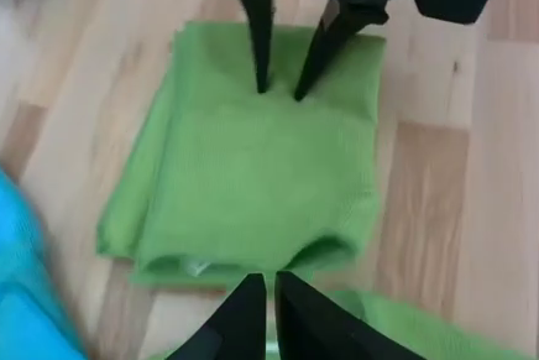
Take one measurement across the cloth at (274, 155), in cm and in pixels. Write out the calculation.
Real size ~ 16.1 cm
Edge pixels: (134, 150), (374, 160)
Size in pixels = sqrt((374 - 134)**2 + (160 - 150)**2) = 240 px
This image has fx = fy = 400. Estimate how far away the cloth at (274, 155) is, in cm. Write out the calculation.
Depth = focal length * real size / size in pixels = 400 * 16.1 / 240 = 26.8 cm
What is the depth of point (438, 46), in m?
0.288
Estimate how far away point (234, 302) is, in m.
0.085
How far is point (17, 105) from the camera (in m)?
0.326
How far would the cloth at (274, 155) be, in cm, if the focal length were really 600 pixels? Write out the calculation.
Depth = focal length * real size / size in pixels = 600 * 16.1 / 240 = 40.2 cm
